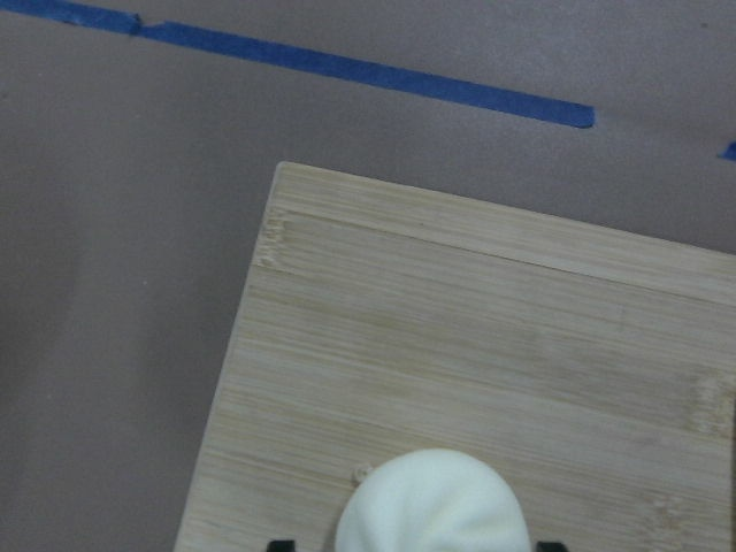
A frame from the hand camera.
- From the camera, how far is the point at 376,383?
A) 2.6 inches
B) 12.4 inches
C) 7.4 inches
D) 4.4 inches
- C
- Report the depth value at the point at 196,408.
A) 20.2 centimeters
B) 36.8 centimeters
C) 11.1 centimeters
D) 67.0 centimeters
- A
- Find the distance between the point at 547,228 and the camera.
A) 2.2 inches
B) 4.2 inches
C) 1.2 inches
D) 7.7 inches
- D
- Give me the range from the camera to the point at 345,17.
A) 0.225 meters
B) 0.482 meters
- A
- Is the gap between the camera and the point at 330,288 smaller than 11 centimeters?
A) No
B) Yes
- A
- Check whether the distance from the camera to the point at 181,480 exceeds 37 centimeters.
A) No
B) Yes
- A
